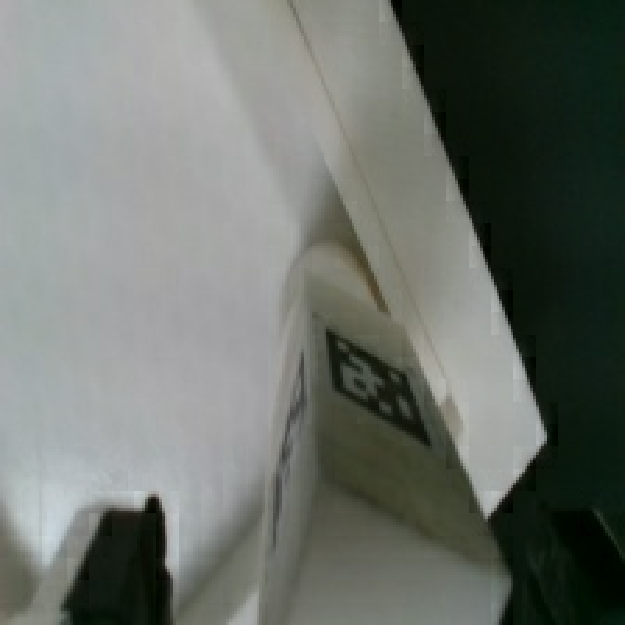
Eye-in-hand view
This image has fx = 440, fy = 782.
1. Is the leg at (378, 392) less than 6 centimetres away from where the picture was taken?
No
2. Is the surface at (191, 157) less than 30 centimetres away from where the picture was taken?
Yes
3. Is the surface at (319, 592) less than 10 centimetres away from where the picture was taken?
Yes
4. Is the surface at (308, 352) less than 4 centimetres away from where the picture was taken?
No
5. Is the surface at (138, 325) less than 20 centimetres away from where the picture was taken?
Yes
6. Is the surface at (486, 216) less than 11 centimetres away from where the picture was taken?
No
